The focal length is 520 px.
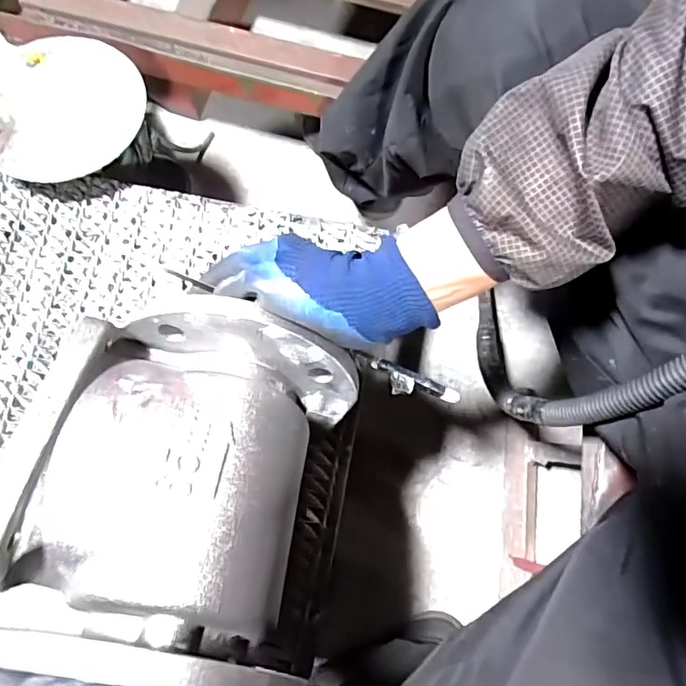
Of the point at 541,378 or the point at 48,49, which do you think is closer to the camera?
the point at 48,49

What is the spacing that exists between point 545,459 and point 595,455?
0.619 ft

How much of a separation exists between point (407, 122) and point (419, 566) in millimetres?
500

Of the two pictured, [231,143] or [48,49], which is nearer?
[48,49]

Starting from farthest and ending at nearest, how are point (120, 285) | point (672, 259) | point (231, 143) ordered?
point (231, 143) → point (120, 285) → point (672, 259)

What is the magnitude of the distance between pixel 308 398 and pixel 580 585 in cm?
20.8

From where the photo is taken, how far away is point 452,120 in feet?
1.16

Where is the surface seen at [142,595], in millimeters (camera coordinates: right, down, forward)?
(-97, 121, 260)

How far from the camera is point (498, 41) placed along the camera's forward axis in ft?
0.96

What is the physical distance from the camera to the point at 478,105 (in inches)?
13.11

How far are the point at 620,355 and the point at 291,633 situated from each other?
331 millimetres

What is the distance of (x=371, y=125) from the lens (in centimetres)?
49.6

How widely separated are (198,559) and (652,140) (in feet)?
1.01

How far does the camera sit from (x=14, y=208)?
51.5cm

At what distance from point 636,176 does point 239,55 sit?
59.4 cm

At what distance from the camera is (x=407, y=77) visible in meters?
0.36

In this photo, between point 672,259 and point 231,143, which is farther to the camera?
point 231,143

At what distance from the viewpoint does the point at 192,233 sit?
0.51 meters

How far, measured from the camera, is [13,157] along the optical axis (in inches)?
18.83

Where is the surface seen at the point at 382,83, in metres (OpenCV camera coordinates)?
(0.035, -0.230, 0.442)

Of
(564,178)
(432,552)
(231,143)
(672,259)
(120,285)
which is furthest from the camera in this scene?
(231,143)

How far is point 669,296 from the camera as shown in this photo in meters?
0.32

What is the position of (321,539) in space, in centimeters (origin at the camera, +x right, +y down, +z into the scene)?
(-1.8, 16.6, 45.7)
